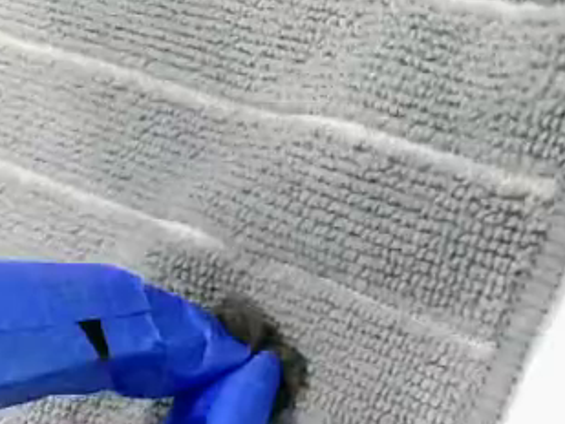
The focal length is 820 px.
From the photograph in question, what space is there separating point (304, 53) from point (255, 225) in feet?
0.099

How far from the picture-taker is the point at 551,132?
11.6cm

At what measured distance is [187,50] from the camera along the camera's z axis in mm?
152

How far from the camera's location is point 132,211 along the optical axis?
149 millimetres

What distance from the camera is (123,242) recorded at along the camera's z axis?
148 millimetres

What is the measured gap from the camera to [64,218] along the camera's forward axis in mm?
155

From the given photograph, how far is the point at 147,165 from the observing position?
150 millimetres

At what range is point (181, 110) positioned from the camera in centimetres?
14.8

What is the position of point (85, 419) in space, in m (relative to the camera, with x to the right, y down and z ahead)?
(-0.035, 0.036, 0.145)

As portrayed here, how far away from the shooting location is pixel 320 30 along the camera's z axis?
0.140m

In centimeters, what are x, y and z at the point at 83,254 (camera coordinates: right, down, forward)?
(-3.6, 0.8, 15.2)

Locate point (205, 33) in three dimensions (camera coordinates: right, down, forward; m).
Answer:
(-0.014, -0.031, 0.151)

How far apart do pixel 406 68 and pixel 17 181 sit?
0.260 ft

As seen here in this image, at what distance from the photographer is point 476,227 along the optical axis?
0.387 ft
